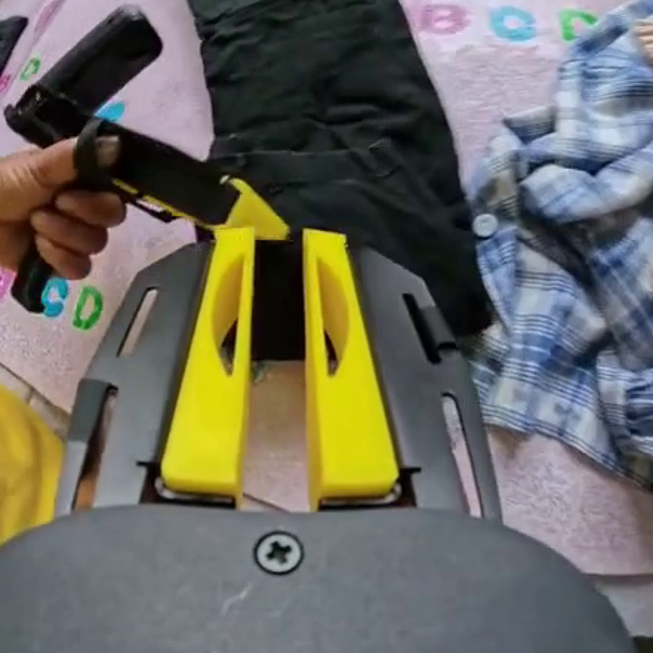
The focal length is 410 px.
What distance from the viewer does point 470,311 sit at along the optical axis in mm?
282

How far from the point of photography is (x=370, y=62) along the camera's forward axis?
1.113ft

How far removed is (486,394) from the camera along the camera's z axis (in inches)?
11.53

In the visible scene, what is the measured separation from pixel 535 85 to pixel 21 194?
41.8cm

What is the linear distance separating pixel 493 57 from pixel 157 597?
0.444 m

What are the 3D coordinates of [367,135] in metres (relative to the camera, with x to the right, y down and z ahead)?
(0.040, -0.164, 0.336)

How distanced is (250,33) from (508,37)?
0.911 ft

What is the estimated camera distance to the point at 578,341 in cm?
27.6

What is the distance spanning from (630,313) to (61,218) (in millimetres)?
357

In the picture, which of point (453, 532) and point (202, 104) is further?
point (202, 104)

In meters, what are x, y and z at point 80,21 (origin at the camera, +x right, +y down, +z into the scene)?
(-0.437, -0.530, 0.517)

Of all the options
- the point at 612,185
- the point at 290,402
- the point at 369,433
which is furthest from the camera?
the point at 290,402

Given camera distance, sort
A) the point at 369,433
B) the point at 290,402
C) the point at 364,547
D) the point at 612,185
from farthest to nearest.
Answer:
1. the point at 290,402
2. the point at 612,185
3. the point at 369,433
4. the point at 364,547

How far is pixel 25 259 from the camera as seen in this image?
0.204m

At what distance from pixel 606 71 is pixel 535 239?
15.9cm

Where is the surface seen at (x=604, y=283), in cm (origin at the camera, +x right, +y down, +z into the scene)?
(19.4, -2.0, 25.8)

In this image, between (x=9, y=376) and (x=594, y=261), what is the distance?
0.617 meters

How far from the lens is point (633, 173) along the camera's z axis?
235mm

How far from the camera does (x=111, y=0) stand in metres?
0.499

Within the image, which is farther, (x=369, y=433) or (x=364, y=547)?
(x=369, y=433)

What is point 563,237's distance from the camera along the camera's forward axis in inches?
11.15

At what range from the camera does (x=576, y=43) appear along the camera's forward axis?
283 mm

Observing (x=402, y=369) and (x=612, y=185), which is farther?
(x=612, y=185)
